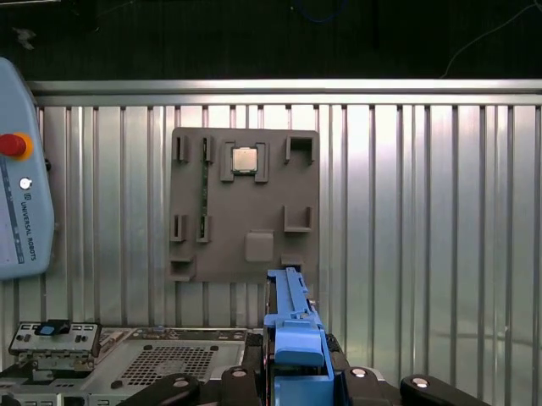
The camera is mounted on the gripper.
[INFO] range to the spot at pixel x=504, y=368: 48.0 centimeters.
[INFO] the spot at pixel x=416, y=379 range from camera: 11.0 centimeters.
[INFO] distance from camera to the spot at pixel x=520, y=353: 48.0 centimeters.
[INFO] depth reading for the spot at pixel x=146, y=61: 129.0 centimeters.
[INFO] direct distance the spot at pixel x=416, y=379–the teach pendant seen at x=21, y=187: 51.2 centimeters.
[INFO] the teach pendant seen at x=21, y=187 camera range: 44.1 centimeters.
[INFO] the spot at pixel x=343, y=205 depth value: 48.0 centimeters.
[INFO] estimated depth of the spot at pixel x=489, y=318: 47.9 centimeters.
